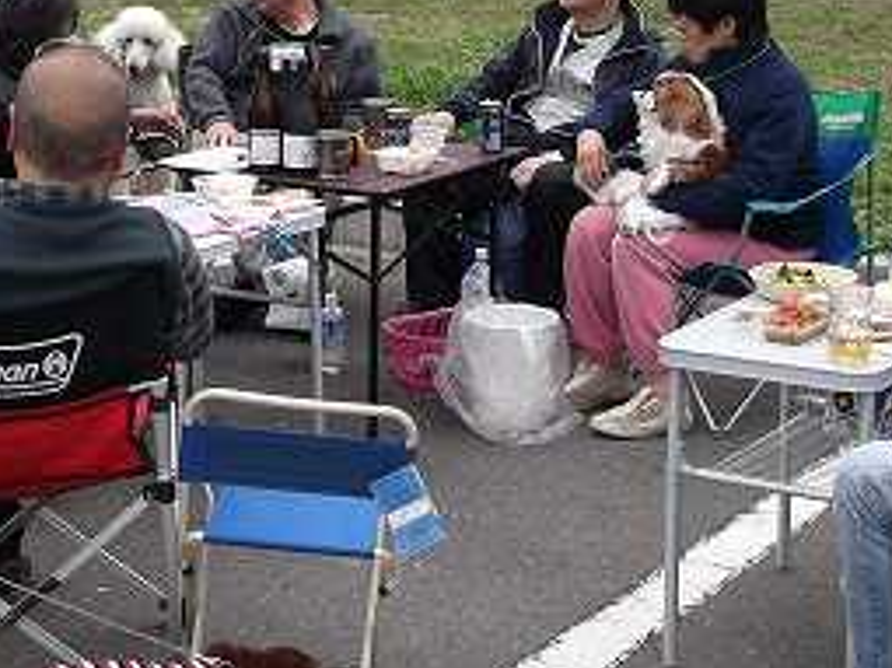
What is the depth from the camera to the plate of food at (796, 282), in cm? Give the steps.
Edge pixels: (751, 278), (857, 277)
Real size across the view ≈ 22.8 cm
Apparent size = √((857 − 751)² + (278 − 277)²) = 106 px
Focal length ≈ 2010 px
Distance from the camera = focal length × real size ÷ apparent size = 2010 × 22.8 ÷ 106 = 432.3 cm
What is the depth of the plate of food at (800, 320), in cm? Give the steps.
Edge pixels: (761, 320), (829, 320)
Real size across the view ≈ 13.8 cm
Apparent size = 829 − 761 = 68 px
Distance from the camera = focal length × real size ÷ apparent size = 2010 × 13.8 ÷ 68 = 407.9 cm
